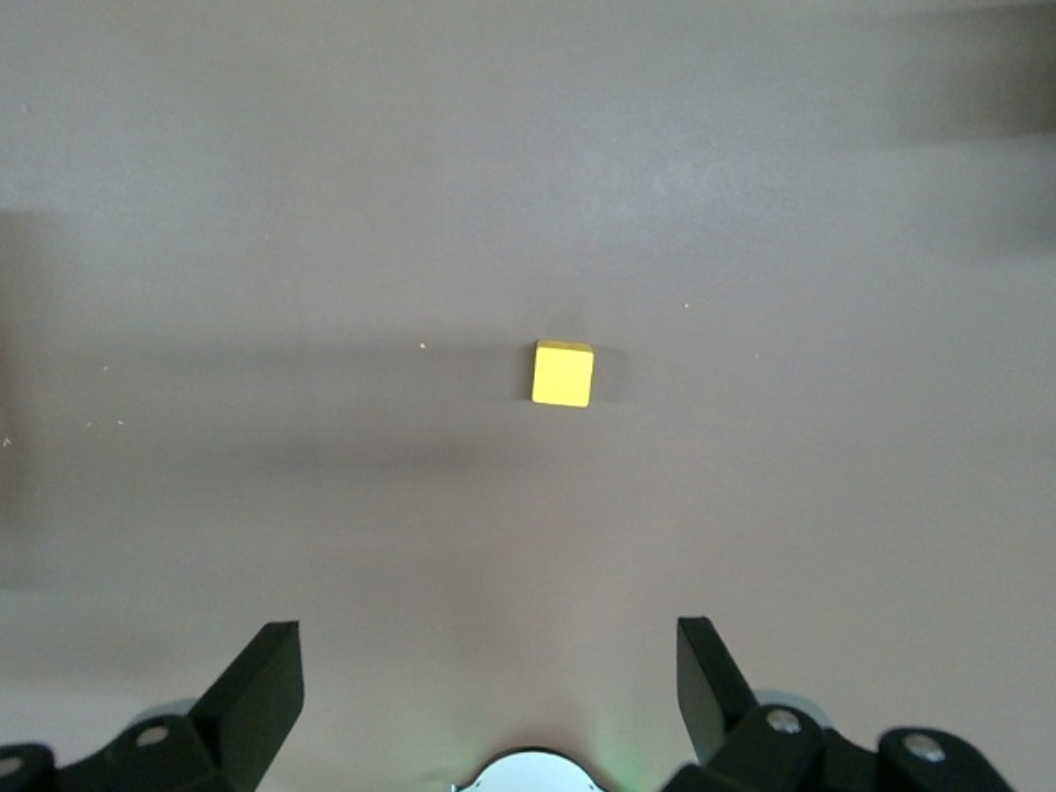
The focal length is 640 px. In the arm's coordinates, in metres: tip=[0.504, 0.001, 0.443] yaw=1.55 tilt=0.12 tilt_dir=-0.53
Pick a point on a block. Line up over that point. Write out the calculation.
Block: pixel (563, 363)
Spot straight below the gripper: (541, 366)
Offset right in the image ≈ 0.019 m
Offset up in the image ≈ 0.002 m
Image right, in the arm's axes = (cos(yaw), sin(yaw)) = (cos(1.55), sin(1.55)) = (0.021, 1.000)
Image up, in the arm's axes = (-sin(yaw), cos(yaw)) = (-1.000, 0.021)
Move = offset right × image right + offset up × image up = 0.019 × (0.021, 1.000) + 0.002 × (-1.000, 0.021) = (-0.002, 0.019) m
New position = tip + move = (0.504, 0.001) + (-0.002, 0.019) = (0.502, 0.020) m
Length of the move = √((-0.002)² + 0.019²) = 0.019 m
Lined up before moving (within 0.02 m)? 0.019 < 0.02, so yes
